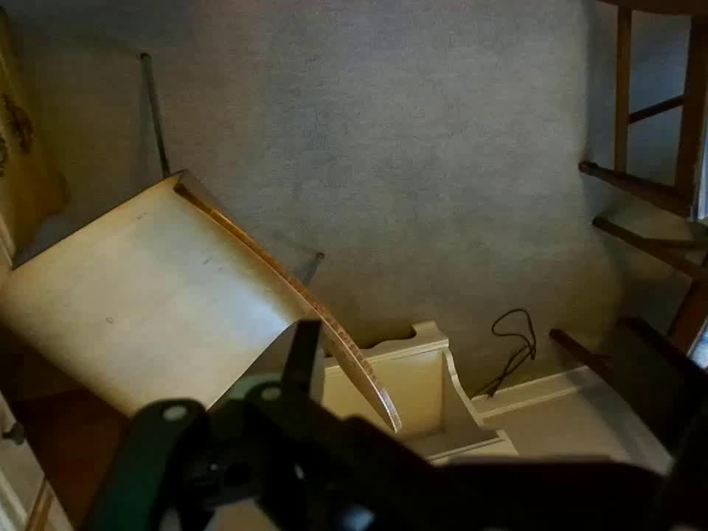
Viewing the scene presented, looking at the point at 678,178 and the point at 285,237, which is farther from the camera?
the point at 285,237

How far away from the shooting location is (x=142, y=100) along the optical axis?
1.178 meters

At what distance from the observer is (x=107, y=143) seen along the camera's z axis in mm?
1203

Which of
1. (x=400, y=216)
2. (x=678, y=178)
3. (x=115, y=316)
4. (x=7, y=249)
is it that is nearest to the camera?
(x=7, y=249)

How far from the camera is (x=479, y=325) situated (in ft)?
5.568

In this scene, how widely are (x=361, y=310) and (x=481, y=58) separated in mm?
738

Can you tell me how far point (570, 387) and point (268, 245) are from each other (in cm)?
115.5

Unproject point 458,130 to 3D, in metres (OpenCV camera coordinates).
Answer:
(0.268, -0.348, 1.385)

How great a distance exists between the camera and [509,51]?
4.337 ft

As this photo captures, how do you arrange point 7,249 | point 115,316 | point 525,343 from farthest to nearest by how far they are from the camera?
point 525,343 > point 115,316 > point 7,249

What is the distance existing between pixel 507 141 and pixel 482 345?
0.661 m

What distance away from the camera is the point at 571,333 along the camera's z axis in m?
1.810

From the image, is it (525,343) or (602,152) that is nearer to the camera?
(602,152)

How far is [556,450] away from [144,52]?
5.056 ft

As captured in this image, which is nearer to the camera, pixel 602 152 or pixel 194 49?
pixel 194 49

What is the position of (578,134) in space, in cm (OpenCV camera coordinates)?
(62.1, -36.2, 148.1)

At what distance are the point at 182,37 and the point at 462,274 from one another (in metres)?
0.959

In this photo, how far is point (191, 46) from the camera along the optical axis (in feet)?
3.774

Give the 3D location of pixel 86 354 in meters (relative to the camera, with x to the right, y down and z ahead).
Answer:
(-0.477, 0.159, 0.980)

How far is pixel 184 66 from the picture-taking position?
116.5 centimetres

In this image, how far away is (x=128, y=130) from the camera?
120.2 cm

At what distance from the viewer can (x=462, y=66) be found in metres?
1.310

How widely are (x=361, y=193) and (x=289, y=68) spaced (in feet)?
1.156
